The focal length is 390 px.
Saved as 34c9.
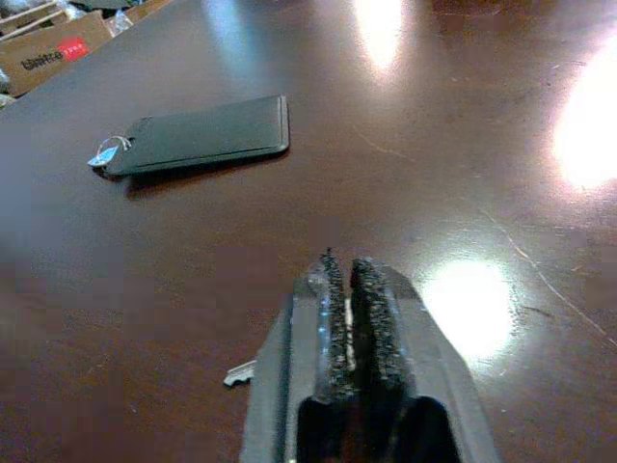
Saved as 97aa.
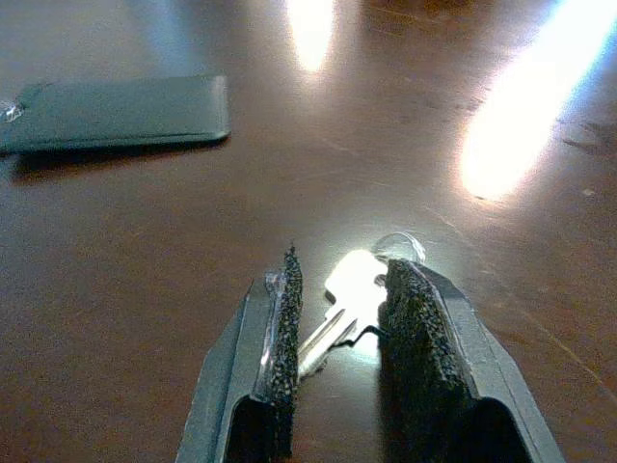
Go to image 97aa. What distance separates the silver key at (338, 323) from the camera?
11.6 cm.
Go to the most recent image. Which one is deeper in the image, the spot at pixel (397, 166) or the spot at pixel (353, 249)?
The spot at pixel (397, 166) is deeper.
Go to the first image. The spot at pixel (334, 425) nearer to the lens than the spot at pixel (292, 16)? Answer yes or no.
Yes.
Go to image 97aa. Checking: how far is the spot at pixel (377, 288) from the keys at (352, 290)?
I'd say 0.8 cm.
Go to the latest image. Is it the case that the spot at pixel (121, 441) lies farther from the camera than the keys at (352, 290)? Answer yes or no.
No.
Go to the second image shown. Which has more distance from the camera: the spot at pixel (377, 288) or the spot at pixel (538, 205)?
The spot at pixel (538, 205), it's more distant.
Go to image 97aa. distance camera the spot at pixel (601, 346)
The spot at pixel (601, 346) sits about 11.3 cm away.
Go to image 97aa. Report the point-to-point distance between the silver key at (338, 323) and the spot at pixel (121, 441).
~6.4 cm
